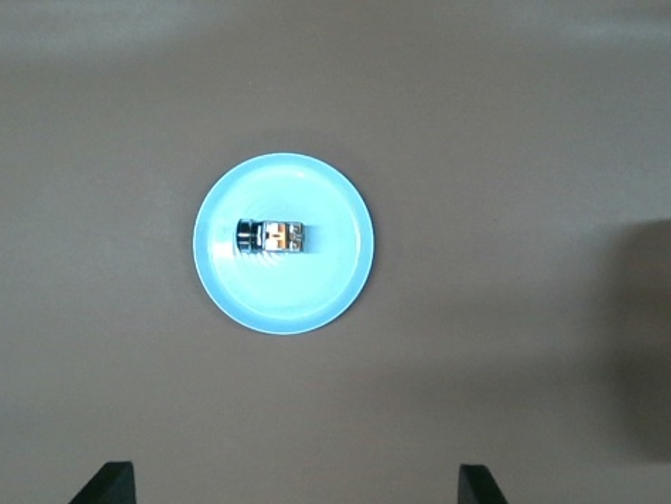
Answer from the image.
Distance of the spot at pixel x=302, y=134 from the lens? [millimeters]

589

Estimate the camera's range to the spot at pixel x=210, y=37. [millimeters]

594

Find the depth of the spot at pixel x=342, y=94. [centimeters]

59.0

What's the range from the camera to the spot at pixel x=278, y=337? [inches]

22.9

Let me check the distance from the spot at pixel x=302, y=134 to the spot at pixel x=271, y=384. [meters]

0.267

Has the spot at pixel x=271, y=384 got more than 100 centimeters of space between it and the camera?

nope

